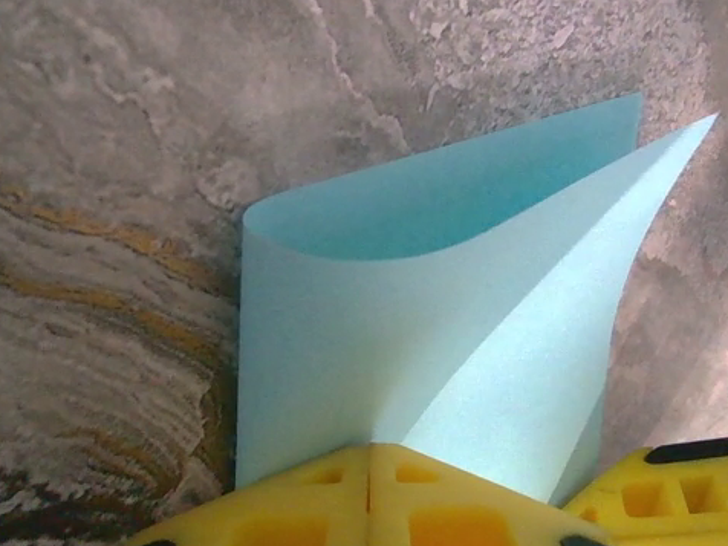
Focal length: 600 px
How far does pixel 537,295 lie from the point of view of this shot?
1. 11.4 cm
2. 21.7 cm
1
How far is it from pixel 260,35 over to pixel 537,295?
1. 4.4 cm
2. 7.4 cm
2
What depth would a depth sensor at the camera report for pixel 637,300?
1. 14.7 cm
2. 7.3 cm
1
